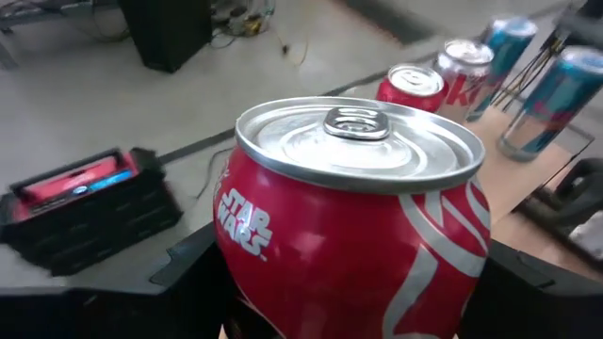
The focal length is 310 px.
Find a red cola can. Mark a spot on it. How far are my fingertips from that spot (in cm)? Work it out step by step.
Where the fingertips would meet: pixel (332, 226), depth ≈ 11.0 cm
Red cola can: pixel (352, 215), depth ≈ 6.1 cm
Ahead = object depth - fingertip depth = 6.1 - 11.0 = -4.9 cm
Right of the fingertips ≈ 0.0 cm
Down from the fingertips ≈ -1.1 cm
Straight-line distance = sqrt(ahead^2 + right^2 + down^2) = sqrt((-4.9)^2 + 0.0^2 + (-1.1)^2) = 5.0 cm
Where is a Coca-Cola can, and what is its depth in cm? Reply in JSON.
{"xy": [464, 60], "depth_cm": 33.0}
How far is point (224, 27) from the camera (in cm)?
277.8
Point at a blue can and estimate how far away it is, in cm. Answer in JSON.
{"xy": [510, 33], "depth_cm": 35.5}
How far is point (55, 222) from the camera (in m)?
1.07
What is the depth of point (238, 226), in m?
0.07
